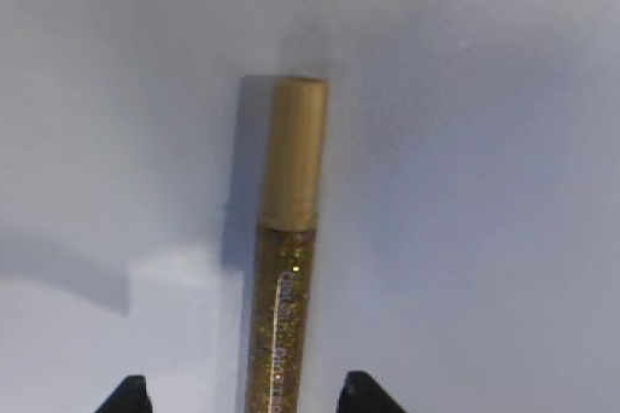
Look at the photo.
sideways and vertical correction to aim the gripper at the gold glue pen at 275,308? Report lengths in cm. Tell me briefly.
0.9 cm right and 0.5 cm up in the gripper frame.
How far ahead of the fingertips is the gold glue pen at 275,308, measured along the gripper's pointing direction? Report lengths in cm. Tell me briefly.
That'd be 2.6 cm.
